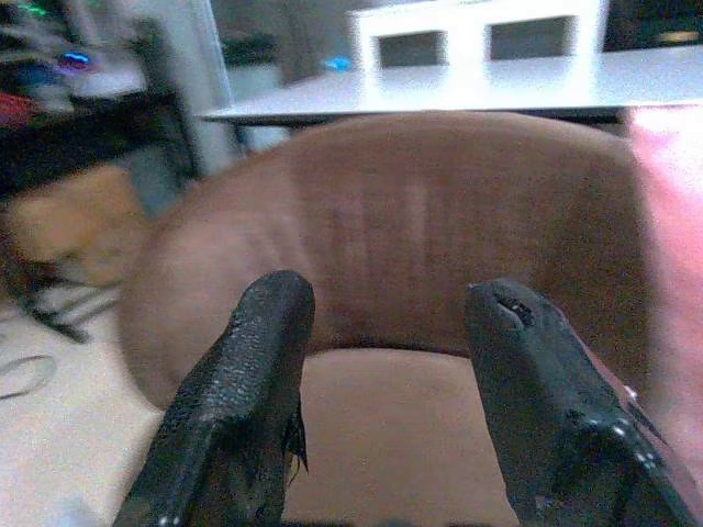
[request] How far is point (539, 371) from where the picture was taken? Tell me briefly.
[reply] The camera is 2.6 inches from point (539, 371).
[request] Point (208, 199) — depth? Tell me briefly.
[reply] Roughly 28.8 inches from the viewpoint.
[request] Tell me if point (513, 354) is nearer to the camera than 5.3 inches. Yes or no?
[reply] yes
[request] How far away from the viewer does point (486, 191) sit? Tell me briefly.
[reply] I'd say 26.4 inches.
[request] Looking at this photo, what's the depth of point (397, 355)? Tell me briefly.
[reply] Estimated at 30.5 inches.
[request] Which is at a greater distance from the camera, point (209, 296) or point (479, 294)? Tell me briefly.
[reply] Point (209, 296) is further.
